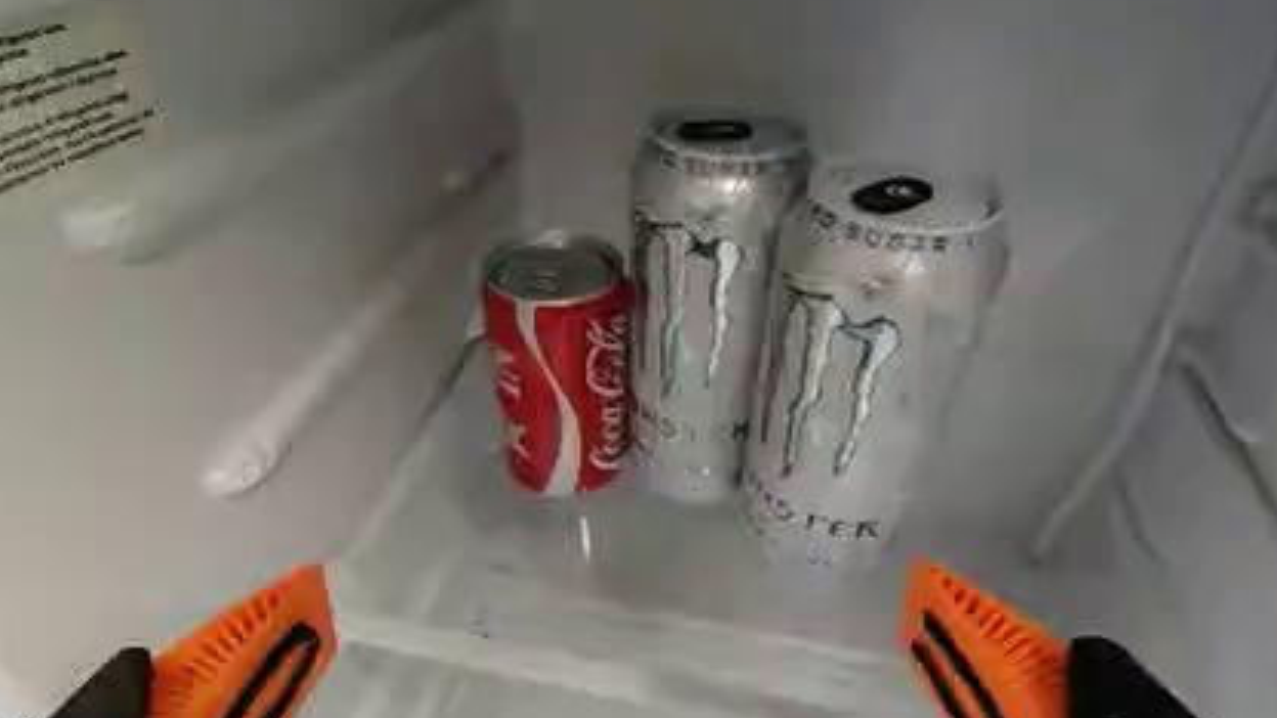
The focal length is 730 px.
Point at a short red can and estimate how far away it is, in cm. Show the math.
Pixel: (557, 369)
Edges: (557, 240), (557, 495)
Apparent size = 495 - 240 = 255 px
Real size: about 10.6 cm
Depth = focal length * real size / apparent size = 730 * 10.6 / 255 = 30.3 cm
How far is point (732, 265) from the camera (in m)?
0.24
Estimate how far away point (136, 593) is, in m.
0.20
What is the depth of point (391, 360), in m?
0.32
